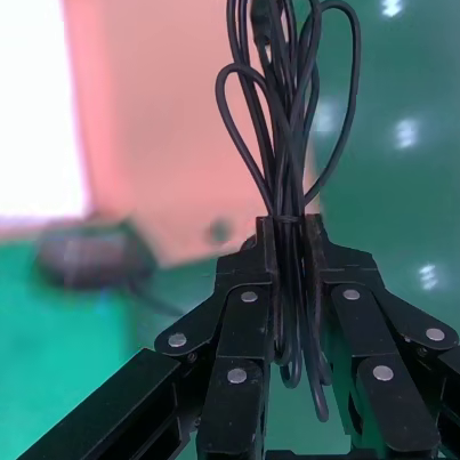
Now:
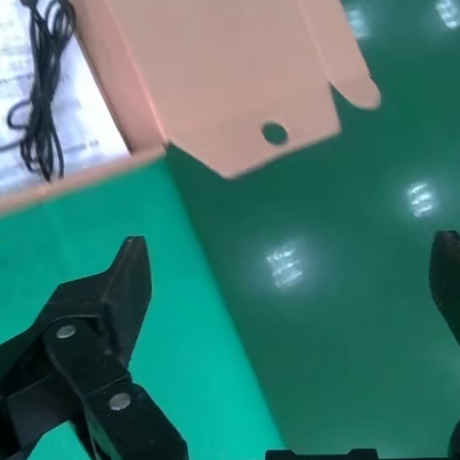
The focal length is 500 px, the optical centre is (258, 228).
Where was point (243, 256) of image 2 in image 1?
hidden
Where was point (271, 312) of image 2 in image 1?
hidden
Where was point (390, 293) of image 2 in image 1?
hidden
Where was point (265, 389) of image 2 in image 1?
hidden
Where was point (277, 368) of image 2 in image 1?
hidden
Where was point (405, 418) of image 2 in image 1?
out of view
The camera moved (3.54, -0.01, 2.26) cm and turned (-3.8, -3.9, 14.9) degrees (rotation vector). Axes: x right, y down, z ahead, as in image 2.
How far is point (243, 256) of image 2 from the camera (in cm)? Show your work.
Match in image 1: hidden, so can't triangulate
Estimated depth: about 44.3 cm
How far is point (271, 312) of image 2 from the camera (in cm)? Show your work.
Match in image 1: hidden, so can't triangulate
Estimated depth: about 44.7 cm
